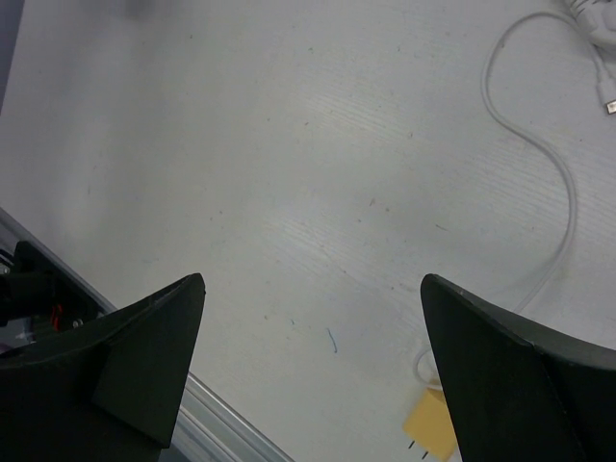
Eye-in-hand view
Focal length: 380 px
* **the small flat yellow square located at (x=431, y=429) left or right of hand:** right
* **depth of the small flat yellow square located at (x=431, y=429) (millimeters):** 292
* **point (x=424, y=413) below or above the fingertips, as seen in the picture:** below
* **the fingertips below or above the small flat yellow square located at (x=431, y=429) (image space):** above
